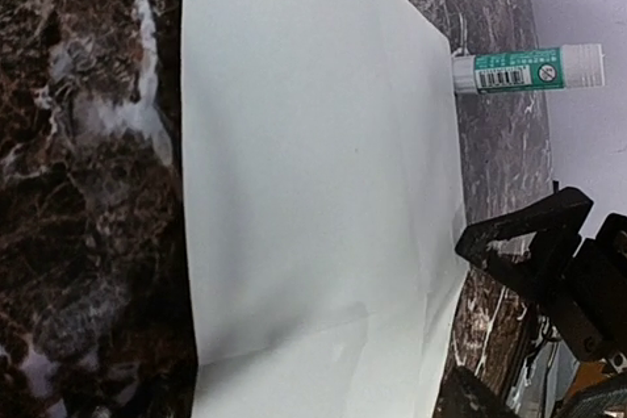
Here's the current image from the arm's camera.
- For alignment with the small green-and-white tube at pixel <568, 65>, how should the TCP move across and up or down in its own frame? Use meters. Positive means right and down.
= [+0.138, -0.047]
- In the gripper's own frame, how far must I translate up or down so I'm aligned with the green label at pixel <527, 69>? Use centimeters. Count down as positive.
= -4.0
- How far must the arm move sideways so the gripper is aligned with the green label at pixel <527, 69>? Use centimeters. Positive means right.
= +11.9
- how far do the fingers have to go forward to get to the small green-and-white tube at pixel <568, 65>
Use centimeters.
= 14.7
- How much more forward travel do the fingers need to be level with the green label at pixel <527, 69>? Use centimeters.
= 15.9
